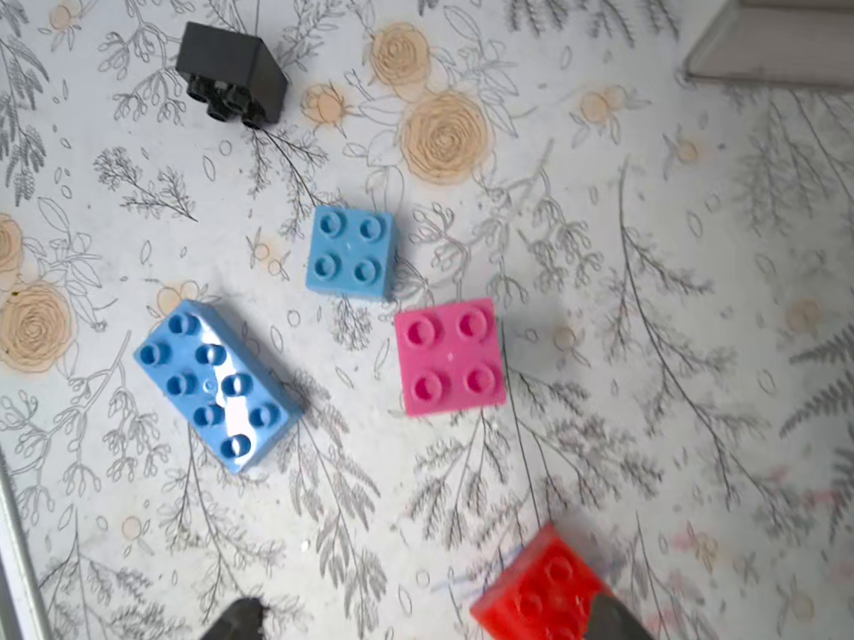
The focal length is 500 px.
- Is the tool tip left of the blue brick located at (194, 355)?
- No.
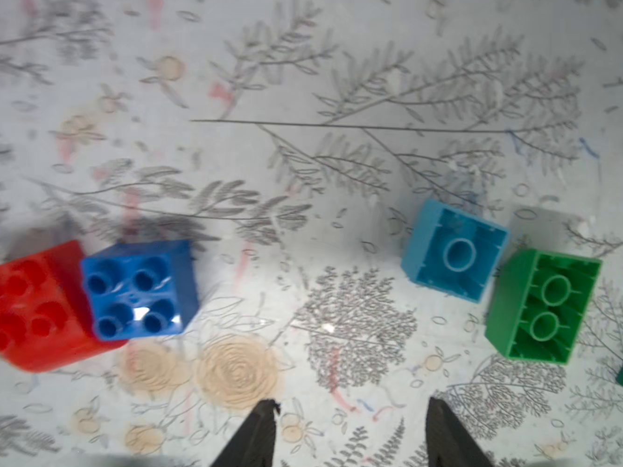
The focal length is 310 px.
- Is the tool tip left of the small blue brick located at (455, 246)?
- Yes.
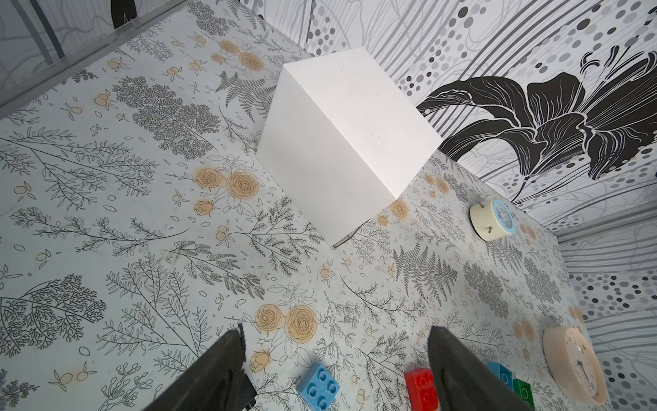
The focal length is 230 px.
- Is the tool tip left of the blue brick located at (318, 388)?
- No.
